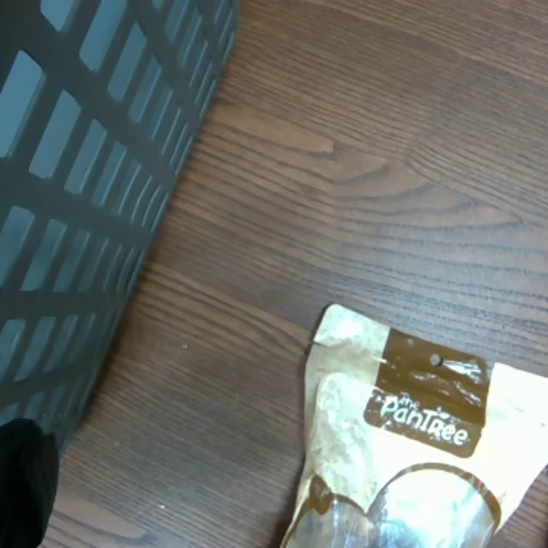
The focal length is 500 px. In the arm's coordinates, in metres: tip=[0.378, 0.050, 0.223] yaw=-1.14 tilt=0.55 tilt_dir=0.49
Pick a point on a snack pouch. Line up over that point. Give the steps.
Snack pouch: at (428, 442)
Going straight down, the gripper lands at: (297, 361)
Offset right in the image ≈ 0.080 m
Offset up in the image ≈ -0.047 m
Image right, in the arm's axes = (cos(yaw), sin(yaw)) = (cos(-1.14), sin(-1.14)) = (0.418, -0.909)
Image up, in the arm's axes = (-sin(yaw), cos(yaw)) = (0.909, 0.418)
Move = offset right × image right + offset up × image up = 0.080 × (0.418, -0.909) + (-0.047) × (0.909, 0.418) = (-0.009, -0.092) m
Goal = tip + move = (0.378, 0.050) + (-0.009, -0.092) = (0.369, -0.042) m
Length of the move = √((-0.009)² + (-0.092)²) = 0.092 m
Lined up to begin with (within 0.02 m)? 0.092 ≥ 0.02, so no
